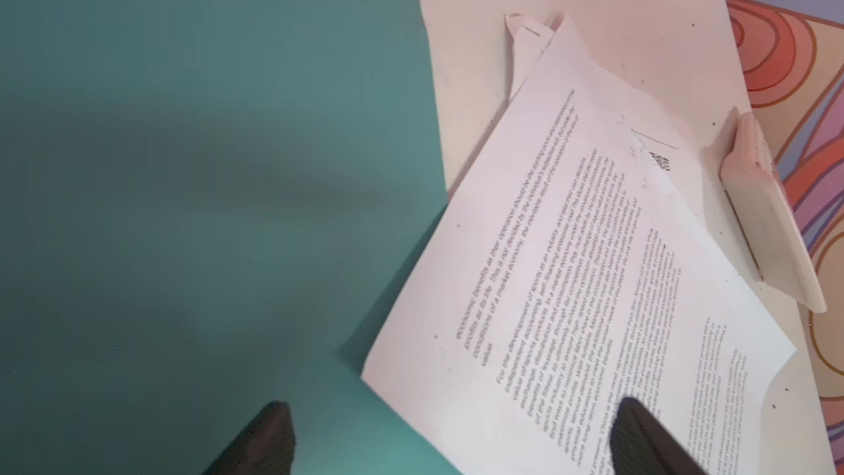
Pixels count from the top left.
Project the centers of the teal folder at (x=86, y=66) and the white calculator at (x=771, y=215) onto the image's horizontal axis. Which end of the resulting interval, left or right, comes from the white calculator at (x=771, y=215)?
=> right
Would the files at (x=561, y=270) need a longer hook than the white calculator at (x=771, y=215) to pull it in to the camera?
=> no
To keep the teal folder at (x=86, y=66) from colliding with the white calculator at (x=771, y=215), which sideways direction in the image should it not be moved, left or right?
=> right
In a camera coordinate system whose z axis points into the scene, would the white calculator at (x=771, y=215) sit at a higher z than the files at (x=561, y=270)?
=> yes
